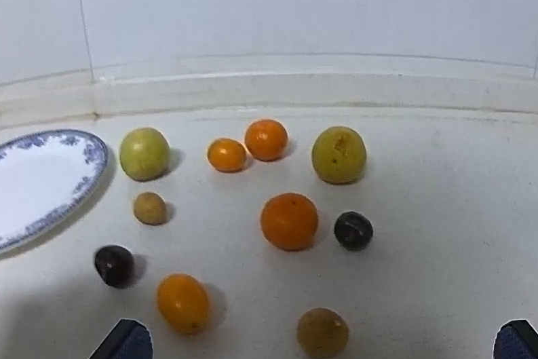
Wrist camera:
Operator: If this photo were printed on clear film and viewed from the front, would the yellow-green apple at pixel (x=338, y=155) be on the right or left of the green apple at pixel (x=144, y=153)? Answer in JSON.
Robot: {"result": "right"}
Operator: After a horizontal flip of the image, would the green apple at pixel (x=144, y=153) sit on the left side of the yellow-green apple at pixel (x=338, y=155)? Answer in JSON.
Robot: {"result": "no"}
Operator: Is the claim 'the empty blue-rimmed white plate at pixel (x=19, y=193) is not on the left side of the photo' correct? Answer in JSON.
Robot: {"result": "no"}
